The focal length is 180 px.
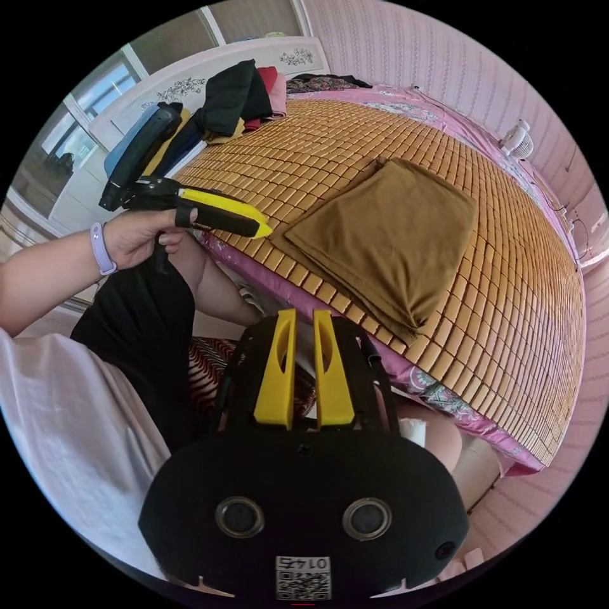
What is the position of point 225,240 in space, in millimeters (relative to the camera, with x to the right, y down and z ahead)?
(-138, -127, 286)

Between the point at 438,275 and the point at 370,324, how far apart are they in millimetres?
120

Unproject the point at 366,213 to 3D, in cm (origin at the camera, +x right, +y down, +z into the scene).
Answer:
(9.4, -14.4, 23.1)

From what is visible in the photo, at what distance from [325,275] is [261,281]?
0.108m

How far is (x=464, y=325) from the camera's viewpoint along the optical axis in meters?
0.189

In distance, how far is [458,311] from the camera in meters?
0.195

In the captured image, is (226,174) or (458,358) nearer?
(458,358)

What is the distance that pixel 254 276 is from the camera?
0.946 ft

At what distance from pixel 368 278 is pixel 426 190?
23.5cm

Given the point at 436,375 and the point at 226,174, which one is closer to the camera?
the point at 436,375

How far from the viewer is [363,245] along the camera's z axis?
0.719 feet

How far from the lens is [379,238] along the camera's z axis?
22.0 centimetres

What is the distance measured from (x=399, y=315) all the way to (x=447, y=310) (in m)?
0.082

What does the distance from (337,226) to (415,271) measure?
0.399ft

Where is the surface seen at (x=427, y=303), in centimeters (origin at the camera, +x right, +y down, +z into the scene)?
(15.3, -1.0, 19.0)

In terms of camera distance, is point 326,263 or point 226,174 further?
point 226,174

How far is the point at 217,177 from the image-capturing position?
1.086 ft

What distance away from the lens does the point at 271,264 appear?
25.4cm

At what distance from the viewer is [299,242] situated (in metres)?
0.241

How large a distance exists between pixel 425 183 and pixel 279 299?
0.354 metres
